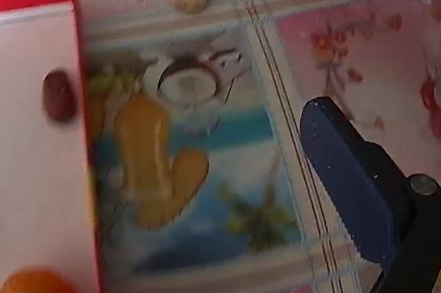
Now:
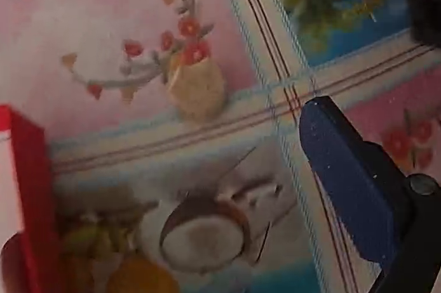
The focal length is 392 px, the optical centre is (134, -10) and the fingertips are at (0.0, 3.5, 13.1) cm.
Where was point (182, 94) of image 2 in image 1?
out of view
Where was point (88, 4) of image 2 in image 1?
out of view
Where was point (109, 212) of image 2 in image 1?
[122, 65]
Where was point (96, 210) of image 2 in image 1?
[114, 64]
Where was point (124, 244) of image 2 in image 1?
[131, 87]
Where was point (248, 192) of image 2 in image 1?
[219, 57]
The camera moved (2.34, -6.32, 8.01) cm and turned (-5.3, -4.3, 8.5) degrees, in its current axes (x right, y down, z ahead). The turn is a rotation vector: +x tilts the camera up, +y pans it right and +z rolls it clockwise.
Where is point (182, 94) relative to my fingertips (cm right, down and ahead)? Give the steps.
In image 1: out of view, so can't triangulate
Estimated depth ~ 14.0 cm
Right of the camera = (x - centre x) * depth / focal length = (182 - 134) * 14.0 / 392 = 1.7 cm
Down from the camera = (y - centre y) * depth / focal length = (94 - (-10)) * 14.0 / 392 = 3.7 cm
From the fingertips = (right, down, depth) - fingertips = (1.7, 3.7, 14.0) - (0.0, 3.5, 13.1) = (1.7, 0.2, 0.9) cm
Between the fingers? maybe
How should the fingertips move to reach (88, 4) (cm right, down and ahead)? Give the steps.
In image 1: out of view, so can't triangulate
Estimated depth ~ 18.9 cm
Right of the camera = (x - centre x) * depth / focal length = (88 - 134) * 18.9 / 392 = -2.2 cm
Down from the camera = (y - centre y) * depth / focal length = (4 - (-10)) * 18.9 / 392 = 0.7 cm
From the fingertips = (right, down, depth) - fingertips = (-2.2, 0.7, 18.9) - (0.0, 3.5, 13.1) = (-2.2, -2.8, 5.8) cm
Between the fingers? no
